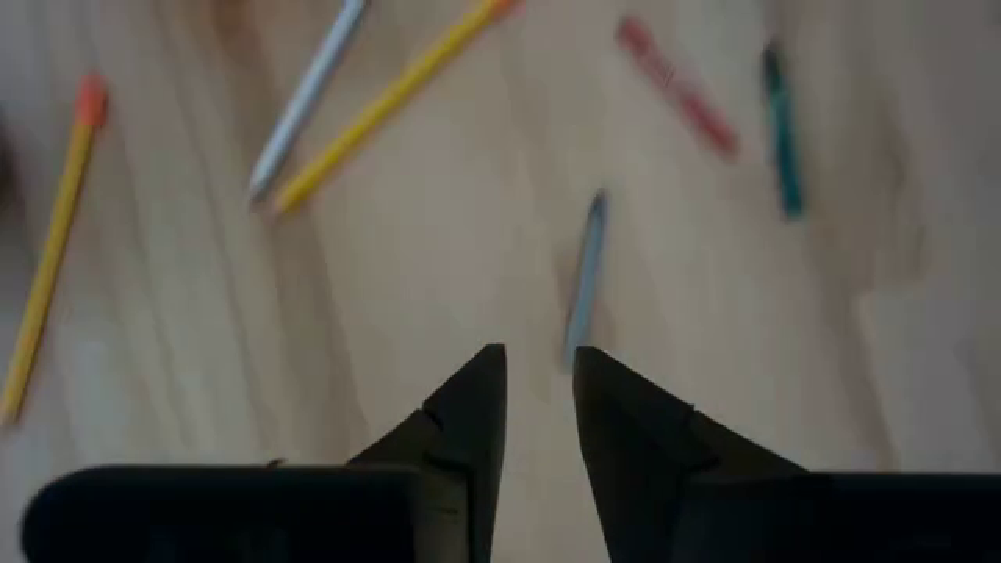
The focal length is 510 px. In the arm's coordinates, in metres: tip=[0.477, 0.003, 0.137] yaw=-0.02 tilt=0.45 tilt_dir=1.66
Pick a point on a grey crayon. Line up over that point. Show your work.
Grey crayon: at (584, 282)
Where the gripper would land: (540, 354)
Offset right in the picture ≈ 0.021 m
Offset up in the picture ≈ 0.035 m
Picture right, in the arm's axes = (cos(yaw), sin(yaw)) = (cos(-0.02), sin(-0.02)) = (1.000, -0.020)
Picture up, in the arm's axes = (-sin(yaw), cos(yaw)) = (0.020, 1.000)
Move = offset right · picture right + offset up · picture up = 0.021 · (1.000, -0.020) + 0.035 · (0.020, 1.000) = (0.022, 0.035) m
Target = tip + move = (0.477, 0.003) + (0.022, 0.035) = (0.499, 0.038) m
Length of the move = √(0.022² + 0.035²) = 0.041 m
Lined up before the move (within 0.02 m)? 0.041 ≥ 0.02, so no
